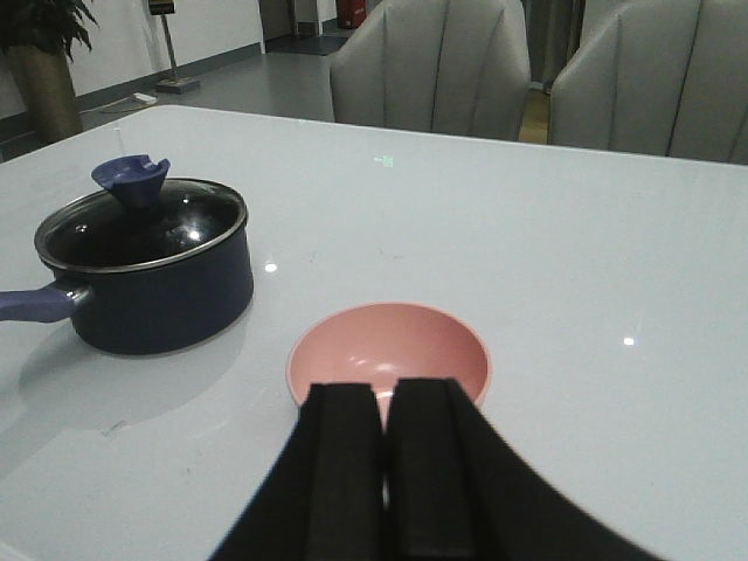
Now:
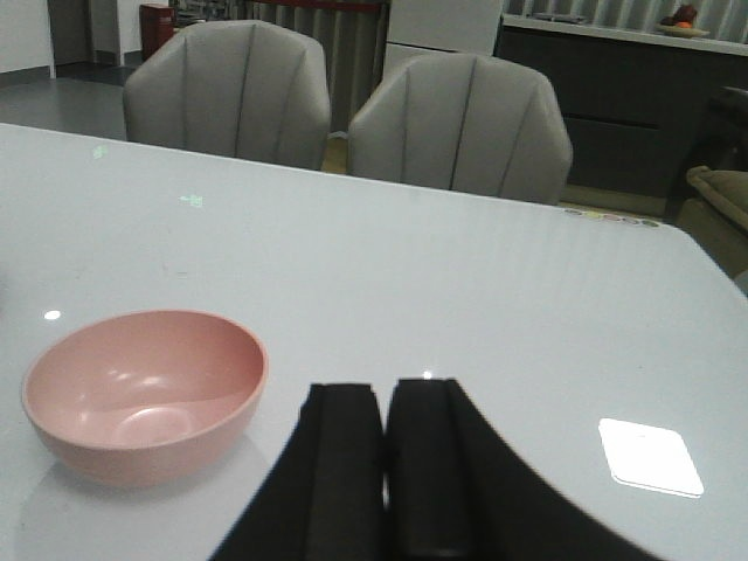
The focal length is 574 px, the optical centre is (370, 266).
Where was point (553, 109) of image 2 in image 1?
out of view
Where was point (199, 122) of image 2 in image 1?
[397, 94]
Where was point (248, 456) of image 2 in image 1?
hidden
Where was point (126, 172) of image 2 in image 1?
[340, 156]
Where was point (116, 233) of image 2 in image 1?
[337, 218]
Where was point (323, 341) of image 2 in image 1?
[534, 333]
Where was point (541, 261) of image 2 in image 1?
out of view
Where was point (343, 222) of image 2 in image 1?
[549, 201]
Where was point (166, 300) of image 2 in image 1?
[385, 285]
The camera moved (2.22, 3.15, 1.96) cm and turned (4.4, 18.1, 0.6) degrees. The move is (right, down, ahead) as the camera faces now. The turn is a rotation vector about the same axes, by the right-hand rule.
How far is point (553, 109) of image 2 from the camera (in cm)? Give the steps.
Same point in image 1: out of view, so can't triangulate
Depth ≈ 122.9 cm
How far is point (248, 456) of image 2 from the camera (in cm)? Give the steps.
Same point in image 1: hidden, so can't triangulate
Depth ≈ 36.4 cm
